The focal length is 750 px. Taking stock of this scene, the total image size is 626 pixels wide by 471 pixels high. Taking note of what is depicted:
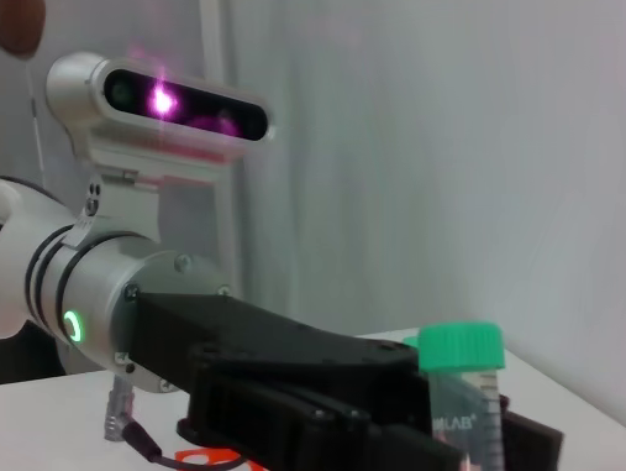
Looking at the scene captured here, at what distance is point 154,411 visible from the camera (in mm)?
616

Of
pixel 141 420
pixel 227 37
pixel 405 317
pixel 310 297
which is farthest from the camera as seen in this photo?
pixel 227 37

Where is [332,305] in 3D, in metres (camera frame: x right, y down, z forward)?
(0.032, 0.114, 1.201)

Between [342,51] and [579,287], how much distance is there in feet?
1.785

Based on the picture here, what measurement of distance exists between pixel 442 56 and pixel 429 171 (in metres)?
0.129

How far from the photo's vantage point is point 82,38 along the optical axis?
1638 mm

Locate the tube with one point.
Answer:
(467, 385)

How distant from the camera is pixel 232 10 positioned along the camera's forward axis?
1552mm

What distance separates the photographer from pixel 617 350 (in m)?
0.614

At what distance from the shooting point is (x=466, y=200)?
801 millimetres

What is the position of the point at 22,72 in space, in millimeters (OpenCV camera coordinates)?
(-643, -361, 1663)

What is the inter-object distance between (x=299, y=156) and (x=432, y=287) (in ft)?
1.522

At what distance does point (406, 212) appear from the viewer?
0.928 metres

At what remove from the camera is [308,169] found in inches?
48.93

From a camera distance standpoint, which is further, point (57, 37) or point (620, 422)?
point (57, 37)

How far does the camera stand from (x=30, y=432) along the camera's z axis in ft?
1.907

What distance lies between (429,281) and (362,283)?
195 millimetres
